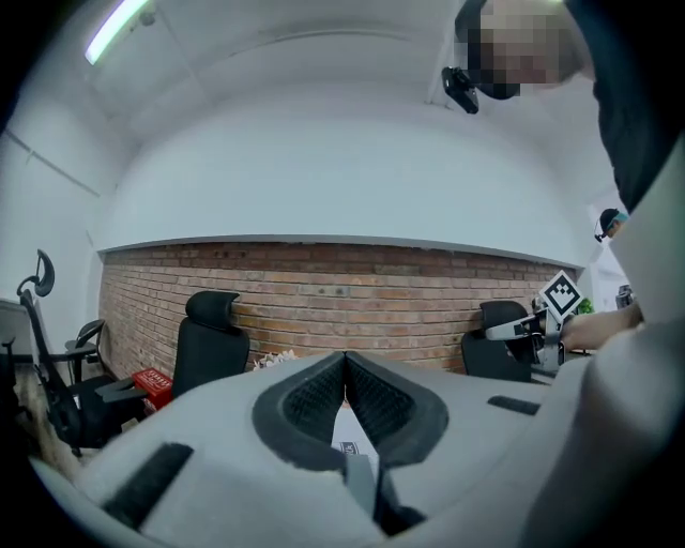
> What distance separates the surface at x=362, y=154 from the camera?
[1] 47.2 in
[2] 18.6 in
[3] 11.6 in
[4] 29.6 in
[4] 29.6 in
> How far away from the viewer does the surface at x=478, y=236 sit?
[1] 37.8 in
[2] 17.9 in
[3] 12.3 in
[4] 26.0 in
[4] 26.0 in
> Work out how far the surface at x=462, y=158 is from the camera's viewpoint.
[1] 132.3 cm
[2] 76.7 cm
[2] 76.7 cm
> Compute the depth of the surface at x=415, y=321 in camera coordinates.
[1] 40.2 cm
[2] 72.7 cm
[2] 72.7 cm
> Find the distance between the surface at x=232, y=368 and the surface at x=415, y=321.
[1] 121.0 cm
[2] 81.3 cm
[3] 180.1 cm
[2] 81.3 cm
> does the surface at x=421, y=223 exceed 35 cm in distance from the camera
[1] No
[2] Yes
[2] Yes
